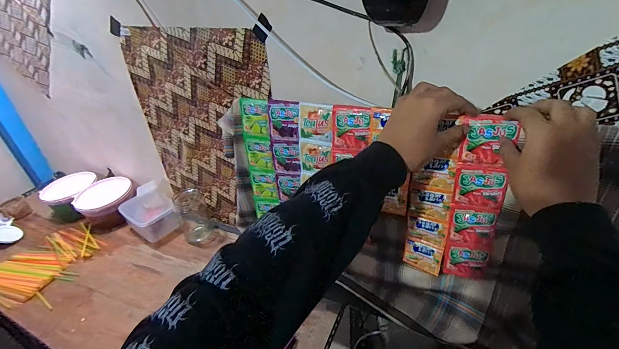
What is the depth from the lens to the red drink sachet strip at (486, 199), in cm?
50.8
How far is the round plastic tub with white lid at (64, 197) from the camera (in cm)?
122.9
